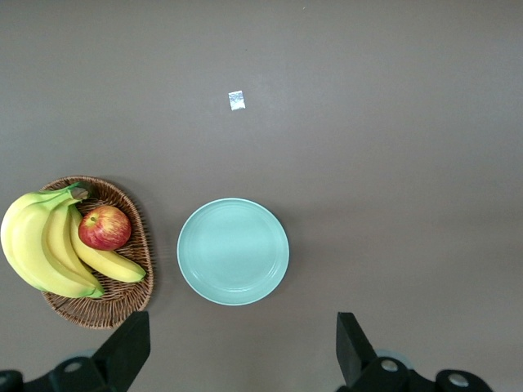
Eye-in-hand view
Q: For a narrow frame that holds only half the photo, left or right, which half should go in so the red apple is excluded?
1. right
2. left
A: 1
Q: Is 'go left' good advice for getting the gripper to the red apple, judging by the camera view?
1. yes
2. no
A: 1
